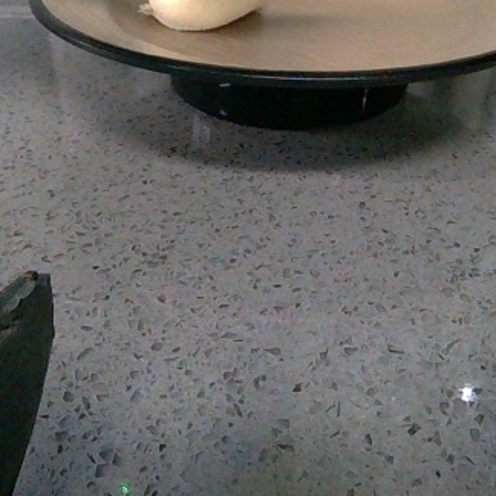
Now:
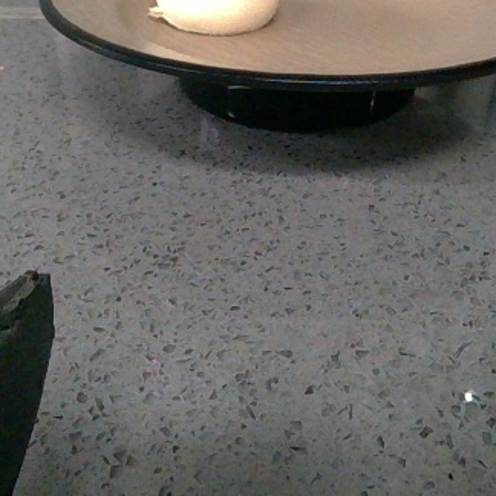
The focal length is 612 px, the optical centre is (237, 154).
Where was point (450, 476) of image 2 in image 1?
[438, 473]
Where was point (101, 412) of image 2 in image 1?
[88, 411]
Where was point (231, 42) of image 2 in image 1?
[222, 39]
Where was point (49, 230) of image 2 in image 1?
[38, 229]
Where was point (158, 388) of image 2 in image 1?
[145, 386]
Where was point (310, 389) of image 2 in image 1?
[298, 387]
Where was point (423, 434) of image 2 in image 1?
[411, 431]
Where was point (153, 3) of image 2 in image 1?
[144, 1]
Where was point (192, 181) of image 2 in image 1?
[182, 179]
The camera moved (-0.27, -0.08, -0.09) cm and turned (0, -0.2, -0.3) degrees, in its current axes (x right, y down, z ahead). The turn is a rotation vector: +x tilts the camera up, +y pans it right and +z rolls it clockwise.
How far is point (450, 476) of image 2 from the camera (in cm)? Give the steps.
Same point in image 1: (438, 473)
Lens distortion: small
Without the rotation = (438, 473) rotated by (0, 0.2, 0.3) degrees = (439, 474)
Shift in x = 439 - 450 = -11 px
Pixels from centre = 439 - 237 = 202 px
Depth = (focal length * move right - pixels from centre * move ahead) / shift = (612 * (-0.27) - 202 * (-0.09)) / (-11) = (-165.24 - (-18.18)) / (-11) = -147.06 / (-11) = 13.4 cm
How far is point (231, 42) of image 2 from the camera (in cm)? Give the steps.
Same point in image 1: (222, 39)
Lens distortion: small
Without the rotation = (222, 39) rotated by (0, 0.2, 0.3) degrees = (225, 39)
Shift in x = 225 - 231 = -6 px, too small to triangulate
Depth by eye: about 27.1 cm
